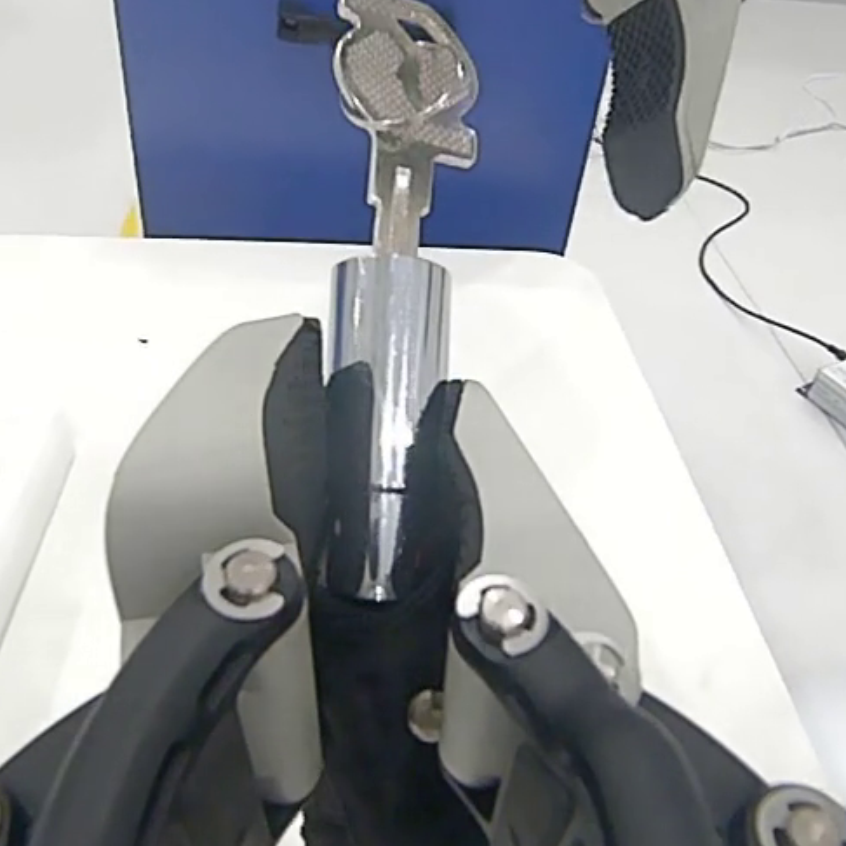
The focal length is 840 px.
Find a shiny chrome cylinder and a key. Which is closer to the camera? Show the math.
Shiny chrome cylinder: at (387, 300), depth ≈ 11.8 cm
Key: at (402, 70), depth ≈ 14.1 cm
Comparison: 11.8 < 14.1
Closer: shiny chrome cylinder
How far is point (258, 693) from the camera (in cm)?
8.3
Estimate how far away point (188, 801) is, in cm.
7.4
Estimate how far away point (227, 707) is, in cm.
7.9
